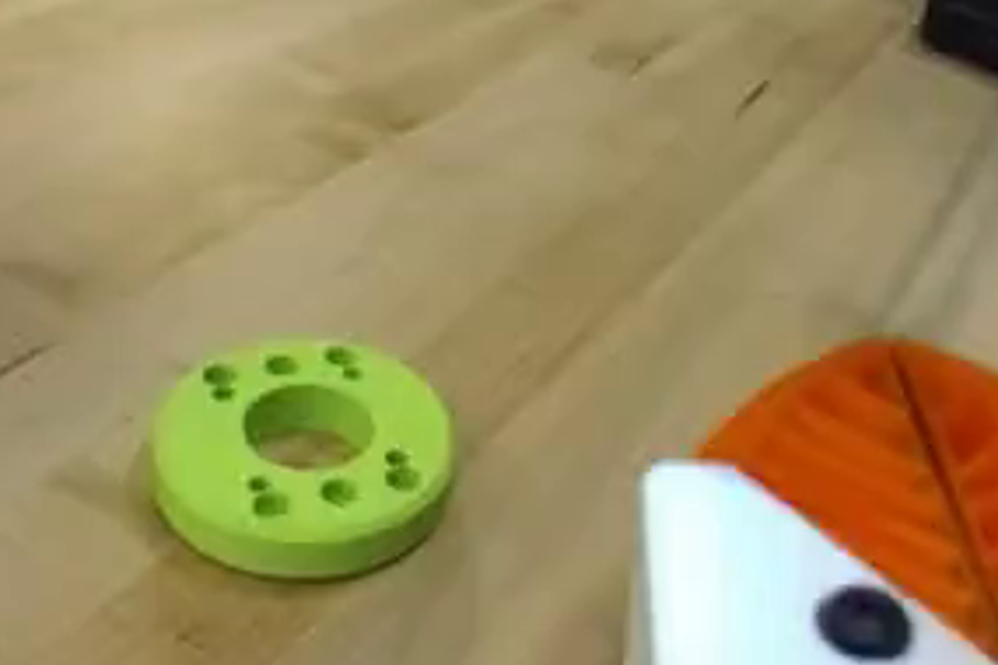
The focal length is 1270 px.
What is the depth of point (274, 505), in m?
0.340
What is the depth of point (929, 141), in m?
0.627
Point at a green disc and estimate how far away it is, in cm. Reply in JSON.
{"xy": [302, 432], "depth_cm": 37.9}
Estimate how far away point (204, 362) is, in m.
0.402
